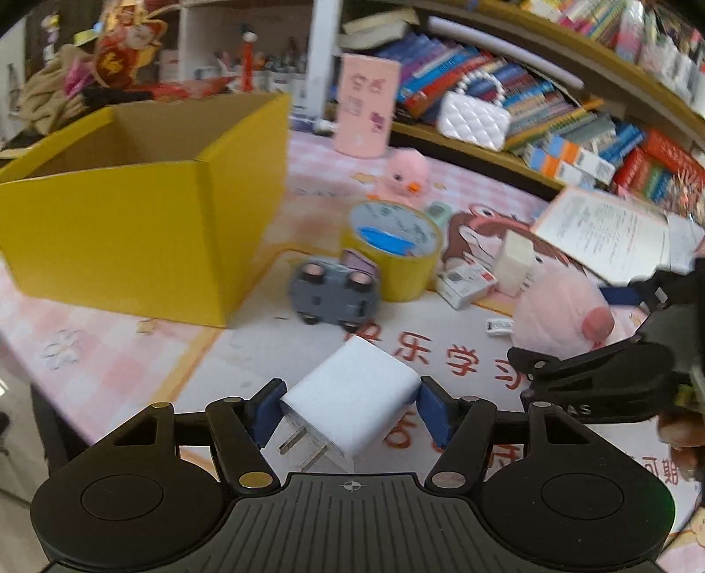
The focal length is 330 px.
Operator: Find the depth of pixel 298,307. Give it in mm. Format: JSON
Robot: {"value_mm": 219}
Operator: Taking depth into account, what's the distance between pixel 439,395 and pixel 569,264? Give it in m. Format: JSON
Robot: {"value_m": 0.354}
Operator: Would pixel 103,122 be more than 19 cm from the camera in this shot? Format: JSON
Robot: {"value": true}
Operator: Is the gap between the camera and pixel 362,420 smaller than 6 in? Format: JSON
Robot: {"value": true}
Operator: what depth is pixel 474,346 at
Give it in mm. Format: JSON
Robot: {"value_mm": 235}
